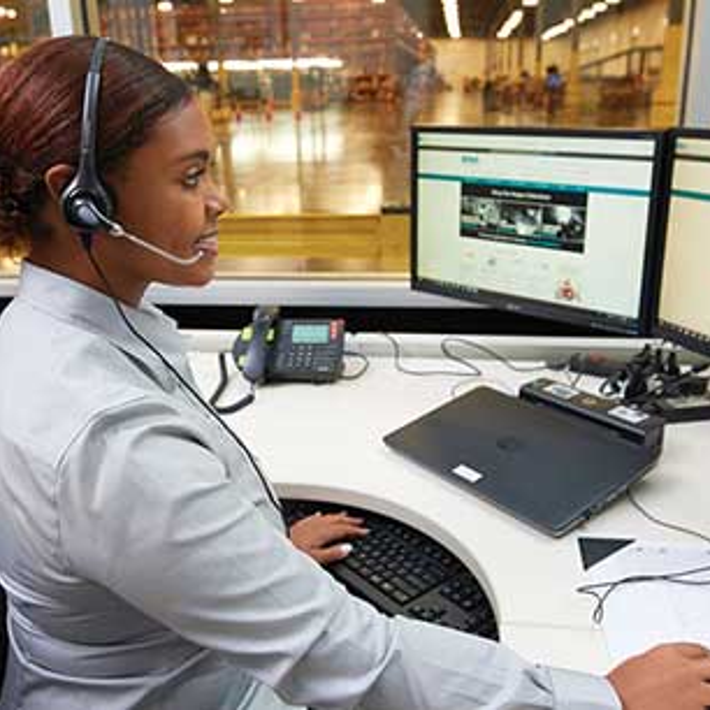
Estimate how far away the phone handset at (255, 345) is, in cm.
158.3
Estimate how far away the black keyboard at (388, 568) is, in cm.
108.0
